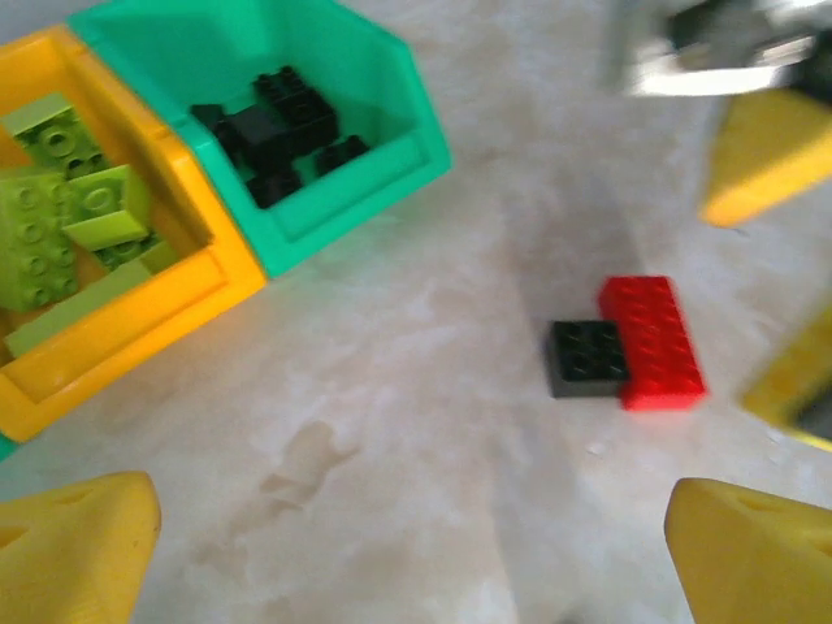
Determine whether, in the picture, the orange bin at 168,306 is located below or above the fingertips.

above

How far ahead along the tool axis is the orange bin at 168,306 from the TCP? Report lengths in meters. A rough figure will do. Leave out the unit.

0.13

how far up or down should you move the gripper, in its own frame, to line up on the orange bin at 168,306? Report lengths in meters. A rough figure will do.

down 0.02

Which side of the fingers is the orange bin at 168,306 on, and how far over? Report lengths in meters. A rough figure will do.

left 0.11

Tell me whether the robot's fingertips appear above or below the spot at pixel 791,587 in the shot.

above

